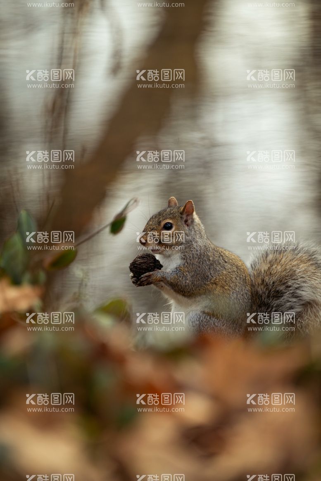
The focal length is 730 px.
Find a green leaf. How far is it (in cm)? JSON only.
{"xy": [25, 225], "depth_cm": 71.2}
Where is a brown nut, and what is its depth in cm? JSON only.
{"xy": [144, 264], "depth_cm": 73.7}
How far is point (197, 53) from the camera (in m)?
0.786
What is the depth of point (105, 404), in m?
0.484
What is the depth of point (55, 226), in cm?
76.9
